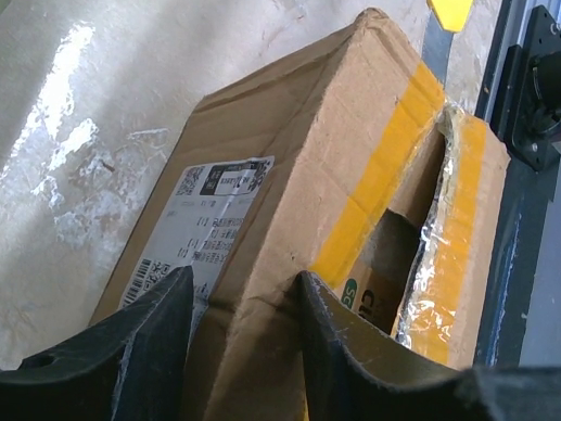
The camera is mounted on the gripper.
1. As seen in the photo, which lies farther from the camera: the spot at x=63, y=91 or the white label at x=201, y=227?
the spot at x=63, y=91
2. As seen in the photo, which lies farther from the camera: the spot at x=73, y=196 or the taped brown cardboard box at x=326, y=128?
the spot at x=73, y=196
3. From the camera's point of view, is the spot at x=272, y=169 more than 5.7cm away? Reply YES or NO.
YES
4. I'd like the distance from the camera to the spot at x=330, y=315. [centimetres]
10.1cm
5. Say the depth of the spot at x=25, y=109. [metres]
0.210m
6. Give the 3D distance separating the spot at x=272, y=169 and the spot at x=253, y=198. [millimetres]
12mm
